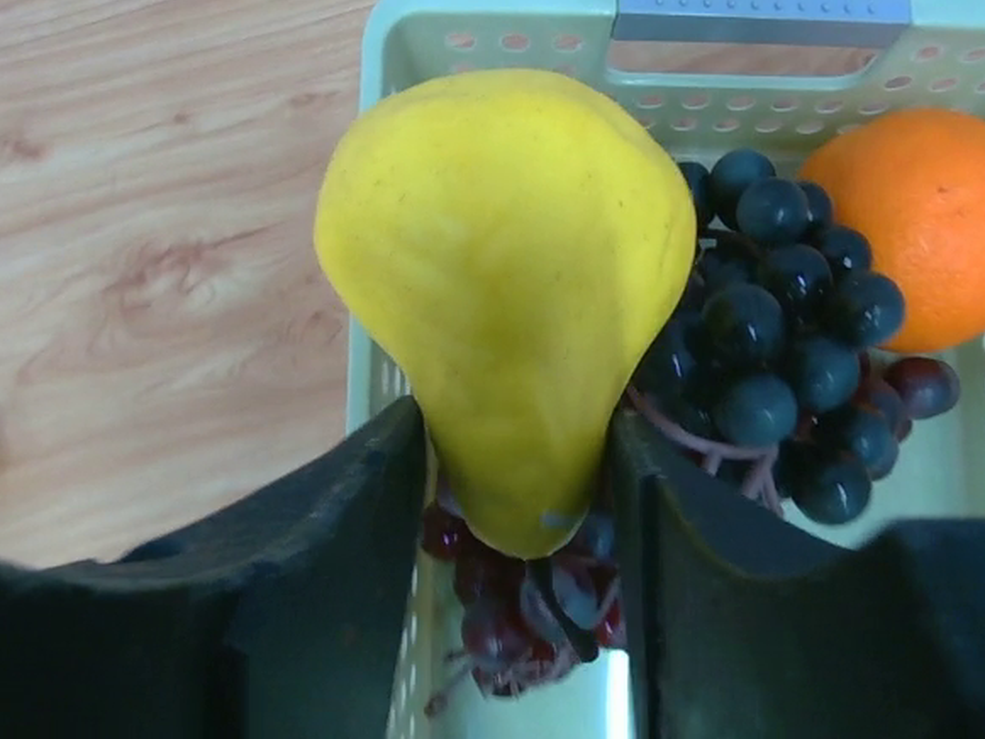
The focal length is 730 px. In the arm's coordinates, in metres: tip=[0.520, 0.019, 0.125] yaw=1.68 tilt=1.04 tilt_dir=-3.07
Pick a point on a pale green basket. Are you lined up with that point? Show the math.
Pale green basket: pixel (758, 7)
Spot straight below the gripper: (516, 415)
Offset right in the picture ≈ 0.063 m
Offset up in the picture ≈ 0.106 m
Picture right, in the arm's axes = (cos(yaw), sin(yaw)) = (cos(1.68), sin(1.68)) = (-0.109, 0.994)
Picture up, in the arm's axes = (-sin(yaw), cos(yaw)) = (-0.994, -0.109)
Move = offset right × picture right + offset up × picture up = 0.063 × (-0.109, 0.994) + 0.106 × (-0.994, -0.109) = (-0.112, 0.051) m
New position = tip + move = (0.520, 0.019) + (-0.112, 0.051) = (0.408, 0.070) m
Distance to move = √((-0.112)² + 0.051²) = 0.123 m
Lined up (within 0.02 m)? 0.123 ≥ 0.02, so no
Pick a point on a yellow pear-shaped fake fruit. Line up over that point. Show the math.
Yellow pear-shaped fake fruit: pixel (512, 265)
Spot straight below the gripper: (516, 415)
Offset right in the picture ≈ -0.001 m
Offset up in the picture ≈ 0.021 m
Picture right, in the arm's axes = (cos(yaw), sin(yaw)) = (cos(1.68), sin(1.68)) = (-0.109, 0.994)
Picture up, in the arm's axes = (-sin(yaw), cos(yaw)) = (-0.994, -0.109)
Move = offset right × picture right + offset up × picture up = -0.001 × (-0.109, 0.994) + 0.021 × (-0.994, -0.109) = (-0.021, -0.003) m
New position = tip + move = (0.520, 0.019) + (-0.021, -0.003) = (0.499, 0.016) m
Distance to move = √((-0.021)² + (-0.003)²) = 0.021 m
Already lined up (within 0.02 m)? 0.021 ≥ 0.02, so no
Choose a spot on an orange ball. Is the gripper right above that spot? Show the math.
Orange ball: pixel (928, 227)
Spot straight below the gripper: (516, 415)
Offset right in the picture ≈ 0.111 m
Offset up in the picture ≈ 0.051 m
Picture right, in the arm's axes = (cos(yaw), sin(yaw)) = (cos(1.68), sin(1.68)) = (-0.109, 0.994)
Picture up, in the arm's axes = (-sin(yaw), cos(yaw)) = (-0.994, -0.109)
Move = offset right × picture right + offset up × picture up = 0.111 × (-0.109, 0.994) + 0.051 × (-0.994, -0.109) = (-0.063, 0.105) m
New position = tip + move = (0.520, 0.019) + (-0.063, 0.105) = (0.457, 0.124) m
Distance to move = √((-0.063)² + 0.105²) = 0.122 m
Lined up (within 0.02 m)? 0.122 ≥ 0.02, so no
